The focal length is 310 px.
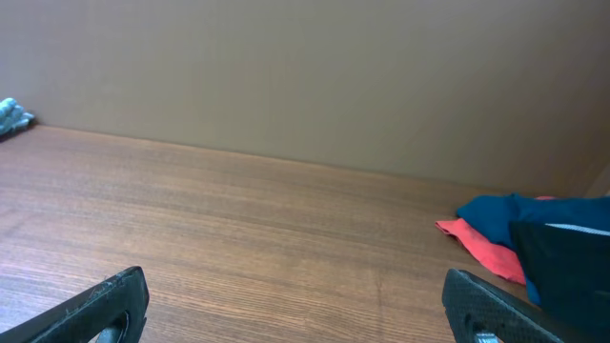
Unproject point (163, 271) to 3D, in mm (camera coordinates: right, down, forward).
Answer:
(-150, 109, 334)

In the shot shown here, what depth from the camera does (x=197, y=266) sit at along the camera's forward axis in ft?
1.131

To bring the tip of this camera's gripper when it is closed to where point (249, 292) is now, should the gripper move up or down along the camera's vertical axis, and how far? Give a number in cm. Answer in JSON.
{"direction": "down", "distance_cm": 9.1}

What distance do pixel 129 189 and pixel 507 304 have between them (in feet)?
1.668

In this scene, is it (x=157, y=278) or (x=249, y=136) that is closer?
(x=157, y=278)

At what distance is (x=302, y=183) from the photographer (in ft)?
1.784

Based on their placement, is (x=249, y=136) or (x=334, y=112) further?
(x=249, y=136)

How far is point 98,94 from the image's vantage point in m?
0.611

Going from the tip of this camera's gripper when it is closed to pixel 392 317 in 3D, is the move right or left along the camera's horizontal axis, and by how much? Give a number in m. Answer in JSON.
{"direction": "right", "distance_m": 0.091}

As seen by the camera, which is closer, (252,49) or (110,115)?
(252,49)

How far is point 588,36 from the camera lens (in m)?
0.471

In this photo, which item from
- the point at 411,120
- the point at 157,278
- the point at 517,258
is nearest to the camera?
the point at 157,278

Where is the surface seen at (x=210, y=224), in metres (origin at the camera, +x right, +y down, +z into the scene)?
(-0.123, 0.071, 0.414)

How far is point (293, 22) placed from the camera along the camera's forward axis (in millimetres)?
509

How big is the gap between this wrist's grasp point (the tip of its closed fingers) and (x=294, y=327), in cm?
22.4

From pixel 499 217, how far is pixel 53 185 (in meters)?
0.663

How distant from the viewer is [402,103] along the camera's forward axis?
55.0 centimetres

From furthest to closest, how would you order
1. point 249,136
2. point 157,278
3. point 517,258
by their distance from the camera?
point 249,136, point 517,258, point 157,278

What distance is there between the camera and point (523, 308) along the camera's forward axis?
67mm

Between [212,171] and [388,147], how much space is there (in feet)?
1.086

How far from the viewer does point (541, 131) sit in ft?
1.782

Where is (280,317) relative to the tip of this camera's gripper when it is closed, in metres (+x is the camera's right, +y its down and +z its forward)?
(-0.020, 0.106, 0.201)

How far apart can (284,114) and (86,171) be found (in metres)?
0.350

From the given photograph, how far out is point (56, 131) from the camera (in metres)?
0.634

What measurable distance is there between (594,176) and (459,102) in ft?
0.982

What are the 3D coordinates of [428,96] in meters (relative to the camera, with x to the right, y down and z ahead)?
(0.221, -0.130, 0.539)

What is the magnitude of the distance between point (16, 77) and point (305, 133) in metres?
0.590
